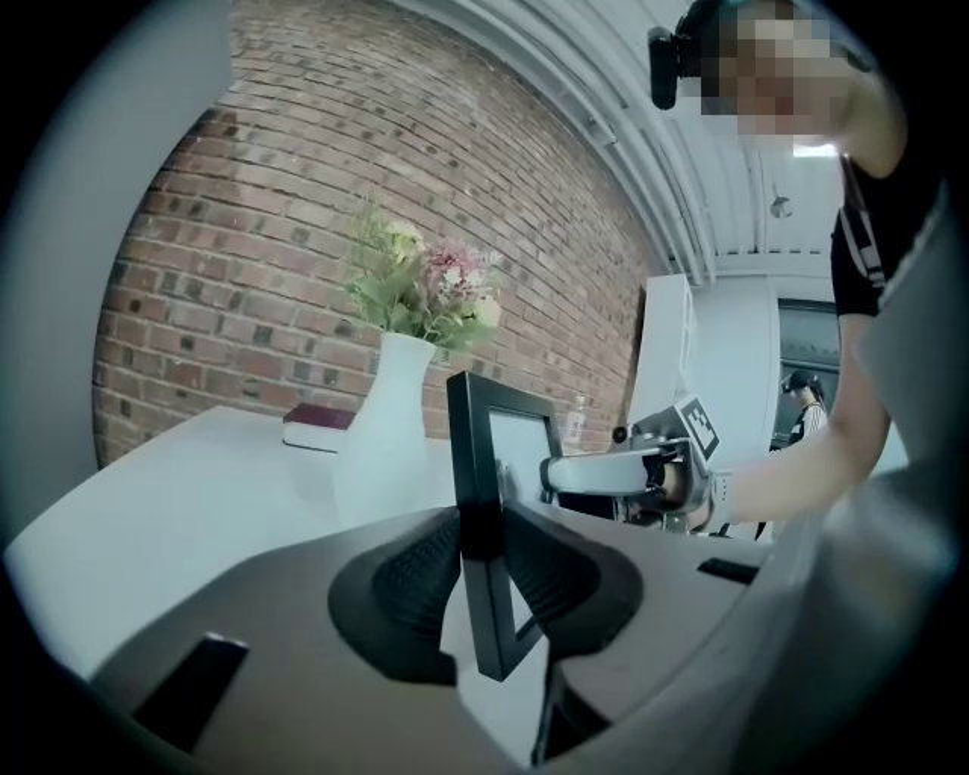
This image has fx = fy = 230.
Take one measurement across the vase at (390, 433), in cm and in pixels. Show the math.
Actual size ≈ 7.5 cm
Endpoints: (349, 426), (424, 440)
Size in the image = √((424 − 349)² + (440 − 426)²) = 76 px
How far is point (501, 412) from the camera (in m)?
0.12
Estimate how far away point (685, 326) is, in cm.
116.3
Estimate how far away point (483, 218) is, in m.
0.64
